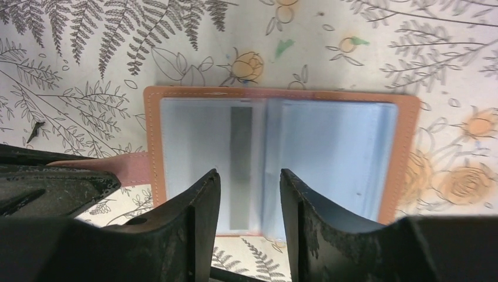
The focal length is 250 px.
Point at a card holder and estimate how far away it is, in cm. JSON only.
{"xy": [248, 134], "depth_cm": 16.0}
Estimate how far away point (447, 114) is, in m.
0.145
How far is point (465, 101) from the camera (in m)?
0.142
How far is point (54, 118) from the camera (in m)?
0.178
